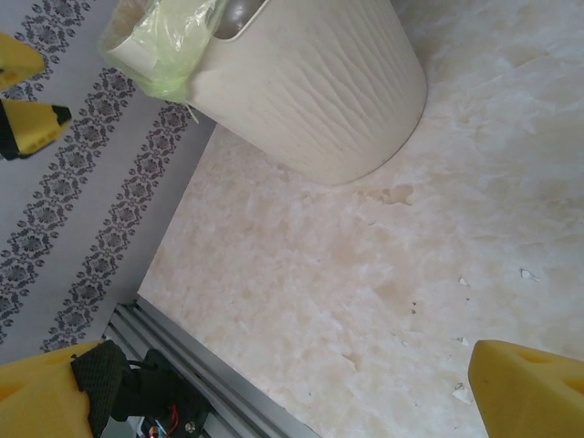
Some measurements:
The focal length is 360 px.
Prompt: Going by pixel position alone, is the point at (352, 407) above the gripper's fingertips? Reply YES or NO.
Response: NO.

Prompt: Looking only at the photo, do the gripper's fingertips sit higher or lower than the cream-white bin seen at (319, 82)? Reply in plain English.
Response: In the photo, the gripper's fingertips appear lower than the cream-white bin seen at (319, 82).

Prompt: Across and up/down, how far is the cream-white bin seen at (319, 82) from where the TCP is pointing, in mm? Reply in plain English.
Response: To face the cream-white bin head-on, the hand should translate 26 millimeters to the right and 45 millimeters up.

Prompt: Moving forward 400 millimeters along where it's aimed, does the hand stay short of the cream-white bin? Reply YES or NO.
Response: NO.

